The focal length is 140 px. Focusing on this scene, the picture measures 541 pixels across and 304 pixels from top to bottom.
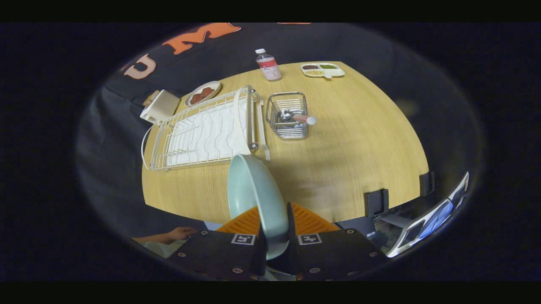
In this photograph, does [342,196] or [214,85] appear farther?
[214,85]

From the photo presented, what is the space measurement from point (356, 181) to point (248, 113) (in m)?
0.322

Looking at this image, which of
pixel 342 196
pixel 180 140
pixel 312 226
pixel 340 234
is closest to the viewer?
pixel 340 234

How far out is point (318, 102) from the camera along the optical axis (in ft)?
1.199

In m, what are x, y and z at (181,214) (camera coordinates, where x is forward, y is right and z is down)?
(0.355, -0.313, 0.221)

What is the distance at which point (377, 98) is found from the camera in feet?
1.014

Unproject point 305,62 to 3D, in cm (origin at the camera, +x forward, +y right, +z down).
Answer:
(42.4, 12.8, -44.3)

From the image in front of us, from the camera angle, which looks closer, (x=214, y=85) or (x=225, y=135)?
(x=225, y=135)

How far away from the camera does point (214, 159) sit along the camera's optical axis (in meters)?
0.379

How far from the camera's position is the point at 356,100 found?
0.332 meters

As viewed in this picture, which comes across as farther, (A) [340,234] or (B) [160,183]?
(B) [160,183]

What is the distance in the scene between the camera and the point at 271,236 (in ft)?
0.301

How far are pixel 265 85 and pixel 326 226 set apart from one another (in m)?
0.501

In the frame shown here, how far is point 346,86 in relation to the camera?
0.350 m

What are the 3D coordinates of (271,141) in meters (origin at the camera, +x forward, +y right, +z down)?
(0.359, -0.008, -0.048)

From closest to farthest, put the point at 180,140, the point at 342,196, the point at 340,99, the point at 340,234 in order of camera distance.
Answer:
1. the point at 340,234
2. the point at 342,196
3. the point at 340,99
4. the point at 180,140

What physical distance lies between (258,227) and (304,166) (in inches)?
9.54

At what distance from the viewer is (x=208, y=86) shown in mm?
530

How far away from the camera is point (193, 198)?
361mm

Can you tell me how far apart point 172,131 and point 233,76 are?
39.3 centimetres

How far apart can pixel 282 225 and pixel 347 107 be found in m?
0.389

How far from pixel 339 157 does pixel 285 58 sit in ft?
1.799

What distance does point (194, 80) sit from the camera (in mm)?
572
